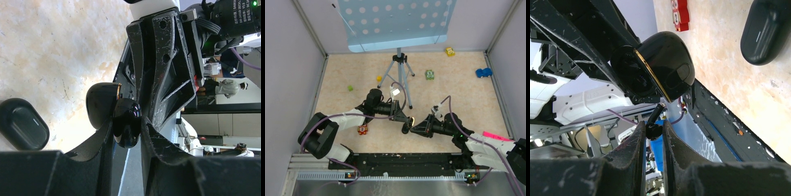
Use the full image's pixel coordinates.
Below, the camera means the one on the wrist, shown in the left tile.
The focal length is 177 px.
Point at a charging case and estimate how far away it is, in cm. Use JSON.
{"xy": [127, 125], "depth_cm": 12.8}
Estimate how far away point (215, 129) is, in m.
4.312
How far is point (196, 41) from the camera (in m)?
0.192
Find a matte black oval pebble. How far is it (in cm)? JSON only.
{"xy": [20, 124], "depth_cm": 17.6}
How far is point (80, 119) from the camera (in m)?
0.286
